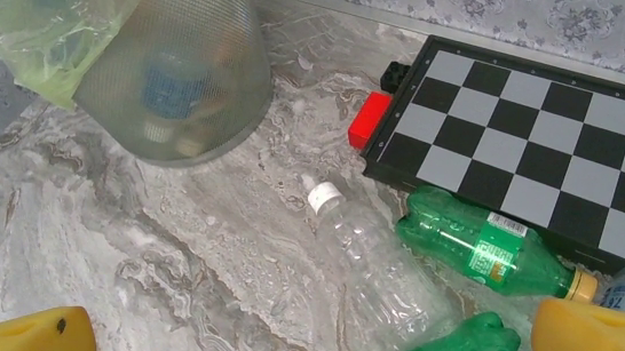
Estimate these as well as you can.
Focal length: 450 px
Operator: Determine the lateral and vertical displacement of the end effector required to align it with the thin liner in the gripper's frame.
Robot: Left by 221 millimeters, up by 1 millimeter
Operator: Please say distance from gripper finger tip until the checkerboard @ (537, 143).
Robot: Around 394 millimeters
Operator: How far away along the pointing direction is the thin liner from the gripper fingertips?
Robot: Around 260 millimeters
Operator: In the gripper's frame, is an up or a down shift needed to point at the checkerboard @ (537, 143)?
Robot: Down
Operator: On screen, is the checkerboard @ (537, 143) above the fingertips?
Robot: Yes
